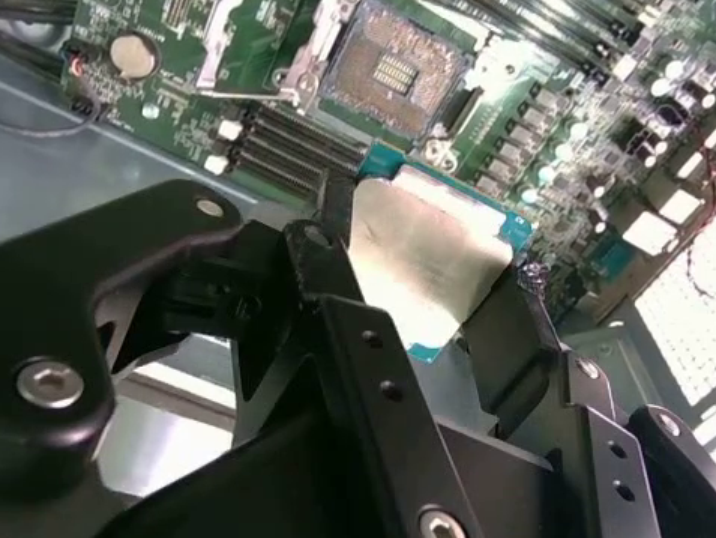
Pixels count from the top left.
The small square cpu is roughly 0.056 m across.
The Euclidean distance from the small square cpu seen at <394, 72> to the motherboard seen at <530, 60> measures 0.065 m.
